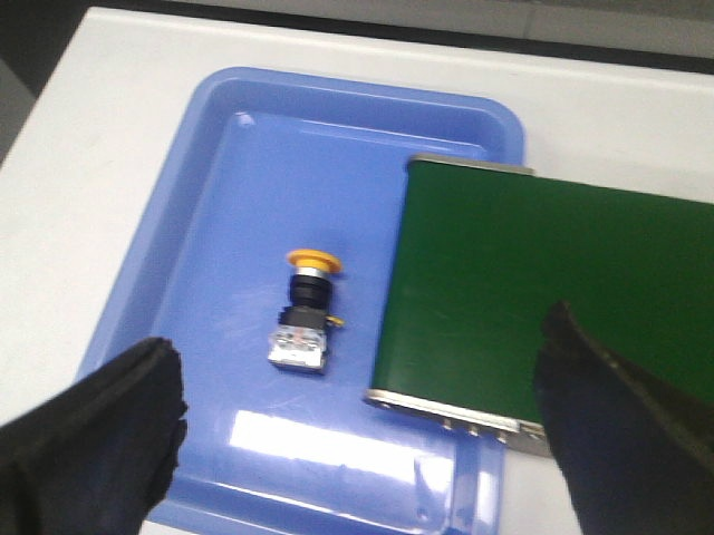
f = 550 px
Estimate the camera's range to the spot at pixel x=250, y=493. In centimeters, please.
33.1 centimeters.

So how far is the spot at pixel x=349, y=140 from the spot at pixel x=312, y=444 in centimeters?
22.9 centimeters.

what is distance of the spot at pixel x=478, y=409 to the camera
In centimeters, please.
28.1 centimeters.

